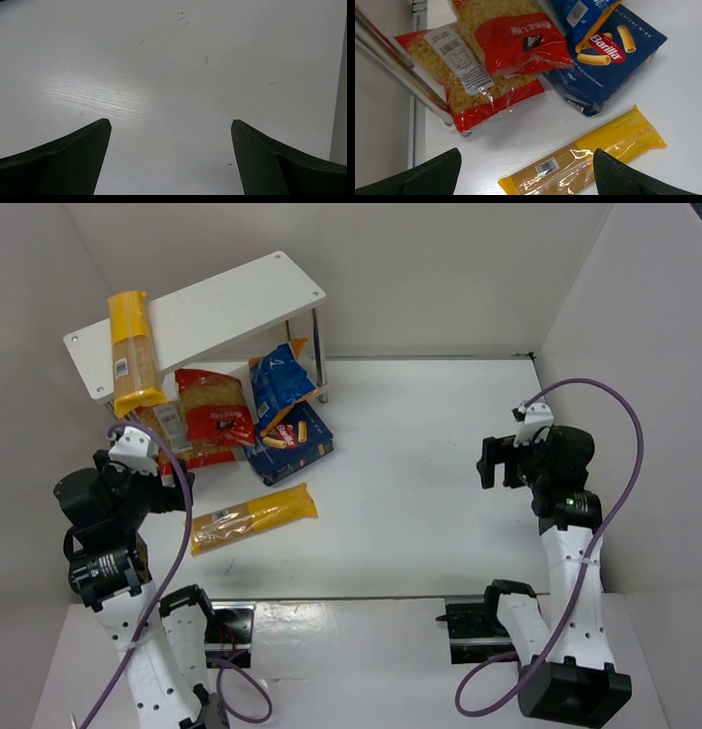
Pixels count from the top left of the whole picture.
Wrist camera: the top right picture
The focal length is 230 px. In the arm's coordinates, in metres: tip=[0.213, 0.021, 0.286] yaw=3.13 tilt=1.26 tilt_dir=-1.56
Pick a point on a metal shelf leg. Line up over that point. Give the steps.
Metal shelf leg: at (395, 72)
Spot straight below the gripper: (542, 191)
Error right in the image: about -0.153 m
Error up in the image: about 0.108 m
Image right, in the arm's axes = (cos(yaw), sin(yaw)) = (cos(3.13), sin(3.13)) = (-1.000, 0.012)
Image up, in the arm's axes = (-sin(yaw), cos(yaw)) = (-0.012, -1.000)
Move = error right * image right + error up * image up = -0.153 * (-1.000, 0.012) + 0.108 * (-0.012, -1.000) = (0.152, -0.110) m
New position = tip + move = (0.213, 0.021) + (0.152, -0.110) = (0.365, -0.089) m
Length of the move = sqrt(0.152^2 + (-0.110)^2) = 0.188 m
Lined up before the move (within 0.02 m)? 0.188 >= 0.02, so no
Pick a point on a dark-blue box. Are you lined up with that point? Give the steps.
Dark-blue box: at (610, 60)
Spot straight below the gripper: (542, 191)
Error right in the image: about 0.127 m
Error up in the image: about 0.224 m
Image right, in the arm's axes = (cos(yaw), sin(yaw)) = (cos(3.13), sin(3.13)) = (-1.000, 0.012)
Image up, in the arm's axes = (-sin(yaw), cos(yaw)) = (-0.012, -1.000)
Move = error right * image right + error up * image up = 0.127 * (-1.000, 0.012) + 0.224 * (-0.012, -1.000) = (-0.130, -0.222) m
New position = tip + move = (0.213, 0.021) + (-0.130, -0.222) = (0.083, -0.201) m
Length of the move = sqrt((-0.130)^2 + (-0.222)^2) = 0.257 m
Lined up (within 0.02 m)? 0.257 >= 0.02, so no
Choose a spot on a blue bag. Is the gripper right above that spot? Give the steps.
Blue bag: at (592, 3)
Spot straight below the gripper: (542, 191)
Error right in the image: about 0.090 m
Error up in the image: about 0.283 m
Image right, in the arm's axes = (cos(yaw), sin(yaw)) = (cos(3.13), sin(3.13)) = (-1.000, 0.012)
Image up, in the arm's axes = (-sin(yaw), cos(yaw)) = (-0.012, -1.000)
Move = error right * image right + error up * image up = 0.090 * (-1.000, 0.012) + 0.283 * (-0.012, -1.000) = (-0.093, -0.282) m
New position = tip + move = (0.213, 0.021) + (-0.093, -0.282) = (0.120, -0.261) m
Length of the move = sqrt((-0.093)^2 + (-0.282)^2) = 0.297 m
Lined up (within 0.02 m)? 0.297 >= 0.02, so no
